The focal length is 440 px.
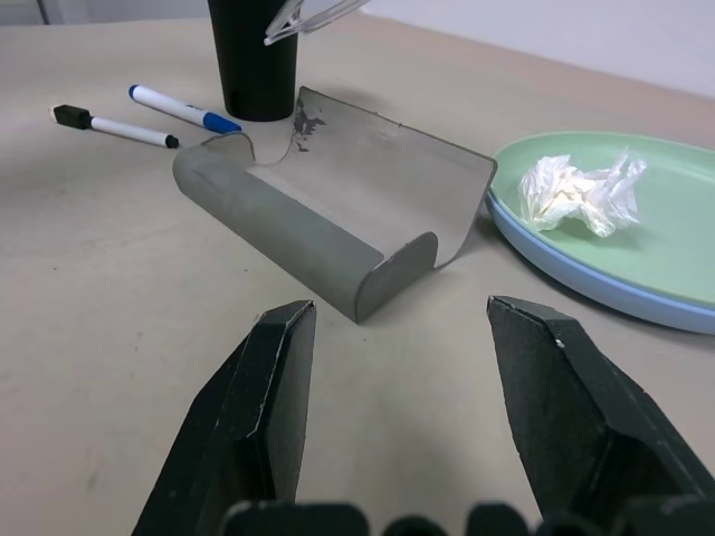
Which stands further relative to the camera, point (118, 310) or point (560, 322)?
point (118, 310)

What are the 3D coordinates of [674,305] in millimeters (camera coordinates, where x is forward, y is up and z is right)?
(154, -12, 110)

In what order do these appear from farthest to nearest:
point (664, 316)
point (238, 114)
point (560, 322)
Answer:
1. point (238, 114)
2. point (664, 316)
3. point (560, 322)

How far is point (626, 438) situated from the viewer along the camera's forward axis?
0.058m

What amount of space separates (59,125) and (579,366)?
32.8 centimetres

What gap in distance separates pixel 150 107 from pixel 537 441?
1.075 feet

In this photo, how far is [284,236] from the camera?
0.584ft

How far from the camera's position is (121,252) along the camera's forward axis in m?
0.191

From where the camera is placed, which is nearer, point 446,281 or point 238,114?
point 446,281

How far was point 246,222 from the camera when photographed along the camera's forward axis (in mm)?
193

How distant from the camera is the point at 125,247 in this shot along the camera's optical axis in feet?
0.640

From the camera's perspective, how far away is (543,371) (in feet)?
0.242

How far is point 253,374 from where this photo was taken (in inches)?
2.67

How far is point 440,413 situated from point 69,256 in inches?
6.44

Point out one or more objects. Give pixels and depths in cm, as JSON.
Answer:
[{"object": "light blue plate", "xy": [582, 271], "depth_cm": 16.9}]

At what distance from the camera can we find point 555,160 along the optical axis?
0.204 meters

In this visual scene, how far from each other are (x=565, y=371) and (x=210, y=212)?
0.600ft

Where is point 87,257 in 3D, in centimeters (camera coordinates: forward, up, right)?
(18.8, 0.5, -11.3)
